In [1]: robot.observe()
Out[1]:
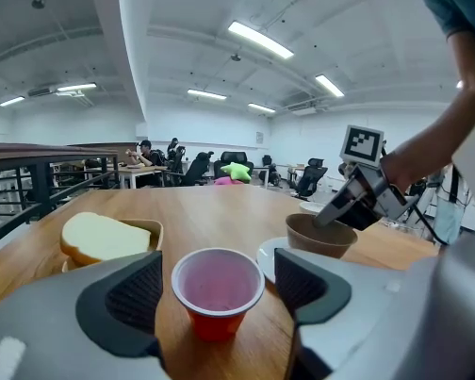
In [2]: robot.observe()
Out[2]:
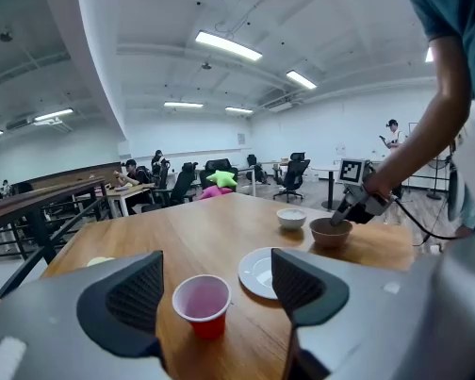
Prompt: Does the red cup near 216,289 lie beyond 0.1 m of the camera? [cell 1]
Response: Yes

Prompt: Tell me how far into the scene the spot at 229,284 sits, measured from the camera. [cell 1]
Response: Approximately 0.14 m

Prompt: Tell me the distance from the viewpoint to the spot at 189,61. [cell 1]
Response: Approximately 2.89 m

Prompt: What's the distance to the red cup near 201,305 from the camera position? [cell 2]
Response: Approximately 0.18 m

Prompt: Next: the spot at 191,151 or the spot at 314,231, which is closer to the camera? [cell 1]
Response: The spot at 314,231

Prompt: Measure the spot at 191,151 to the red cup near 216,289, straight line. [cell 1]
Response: Approximately 5.90 m

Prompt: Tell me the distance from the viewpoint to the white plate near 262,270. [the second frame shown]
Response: Approximately 0.29 m

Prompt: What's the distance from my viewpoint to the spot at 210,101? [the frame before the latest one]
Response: Approximately 5.12 m

